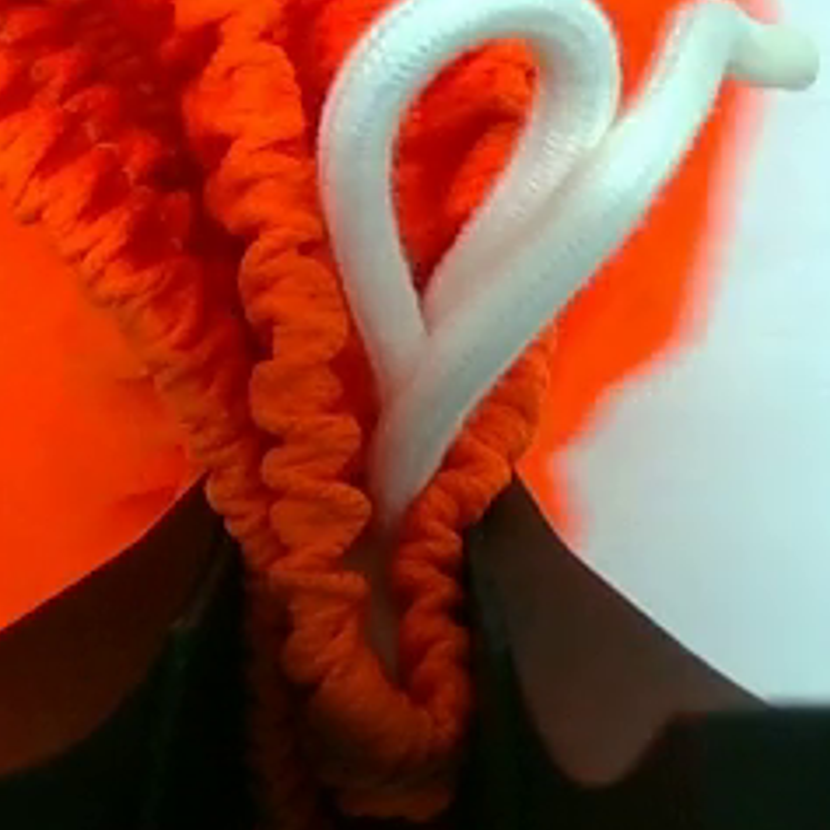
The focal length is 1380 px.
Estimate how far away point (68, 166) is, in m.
0.12
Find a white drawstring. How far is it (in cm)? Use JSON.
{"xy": [586, 169], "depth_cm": 12.4}
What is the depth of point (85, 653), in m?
0.09
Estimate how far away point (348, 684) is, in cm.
11.0
